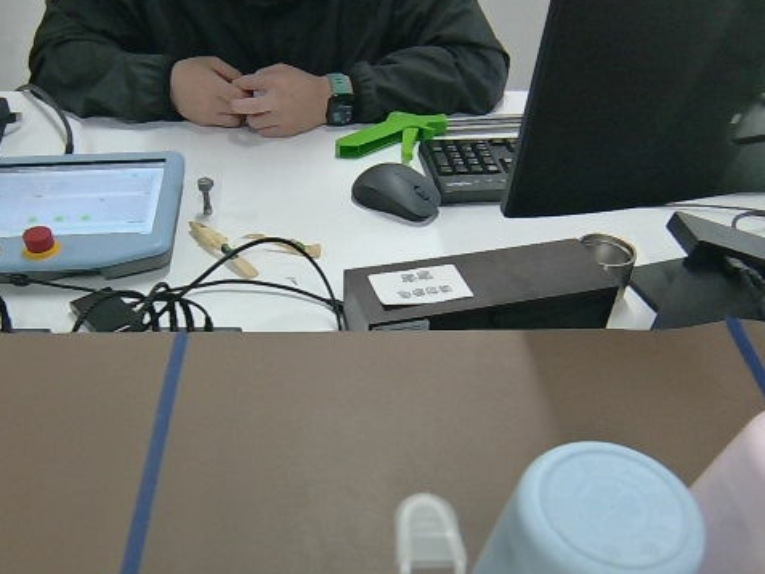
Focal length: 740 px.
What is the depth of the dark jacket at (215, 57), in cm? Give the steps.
Physical span ≈ 69.2 cm
Opposite edges: (29, 57), (507, 57)
Span in the image = 507 - 29 = 478 px
Depth = focal length * physical span / span in the image = 740 * 69.2 / 478 = 107.1 cm
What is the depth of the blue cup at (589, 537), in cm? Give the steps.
Physical span ≈ 6.7 cm
Opposite edges: (484, 546), (703, 529)
Span in the image = sqrt((703 - 484)^2 + (546 - 529)^2) = 220 px
Depth = focal length * physical span / span in the image = 740 * 6.7 / 220 = 22.5 cm
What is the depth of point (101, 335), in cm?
53.3
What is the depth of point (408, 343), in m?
0.529
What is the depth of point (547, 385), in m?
0.499
